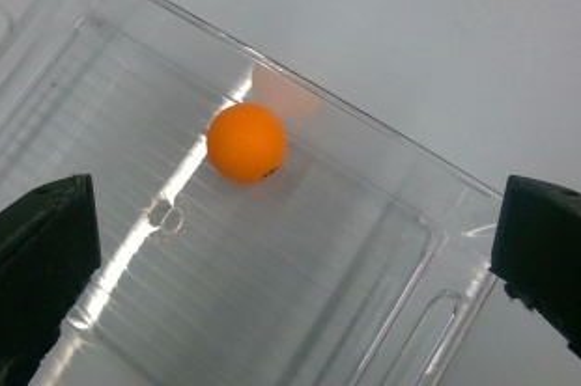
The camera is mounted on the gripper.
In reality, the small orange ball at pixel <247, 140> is 3.7 cm wide.
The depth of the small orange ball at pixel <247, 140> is 19.0 cm.
